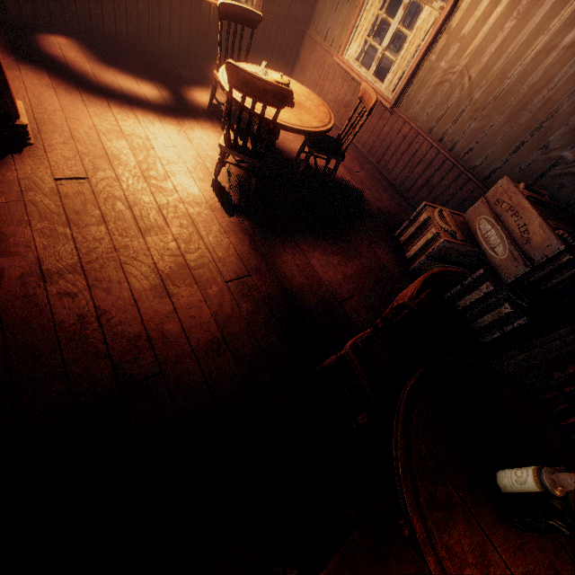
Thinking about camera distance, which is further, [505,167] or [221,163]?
[505,167]

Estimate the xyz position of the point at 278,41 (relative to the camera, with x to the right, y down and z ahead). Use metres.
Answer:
(-0.16, -4.69, 5.49)

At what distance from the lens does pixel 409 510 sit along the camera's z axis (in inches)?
48.9

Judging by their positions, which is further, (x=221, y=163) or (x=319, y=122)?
(x=319, y=122)

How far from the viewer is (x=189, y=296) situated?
2361mm

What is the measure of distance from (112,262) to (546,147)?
15.7 ft

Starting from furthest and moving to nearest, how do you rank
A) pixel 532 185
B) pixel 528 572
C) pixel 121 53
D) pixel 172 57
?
pixel 172 57 → pixel 121 53 → pixel 532 185 → pixel 528 572

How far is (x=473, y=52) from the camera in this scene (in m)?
3.68

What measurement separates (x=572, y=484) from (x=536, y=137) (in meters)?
3.84

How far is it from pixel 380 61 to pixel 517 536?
590 cm

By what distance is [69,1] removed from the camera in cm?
378

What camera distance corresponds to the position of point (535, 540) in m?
1.35

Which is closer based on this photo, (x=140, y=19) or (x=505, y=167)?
(x=505, y=167)

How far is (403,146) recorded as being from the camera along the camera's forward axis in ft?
15.3

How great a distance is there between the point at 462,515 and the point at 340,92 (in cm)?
614

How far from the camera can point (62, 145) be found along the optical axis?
9.12 feet

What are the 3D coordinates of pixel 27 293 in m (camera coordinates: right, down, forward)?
(-1.76, 0.04, 1.95)

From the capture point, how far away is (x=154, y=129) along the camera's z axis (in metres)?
3.47

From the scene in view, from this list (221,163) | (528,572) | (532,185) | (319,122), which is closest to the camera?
(528,572)

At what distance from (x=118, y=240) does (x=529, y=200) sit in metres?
4.01

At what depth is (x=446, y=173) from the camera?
4242 mm

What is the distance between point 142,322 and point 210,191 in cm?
172

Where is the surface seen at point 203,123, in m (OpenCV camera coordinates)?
(-1.15, -2.24, 3.94)
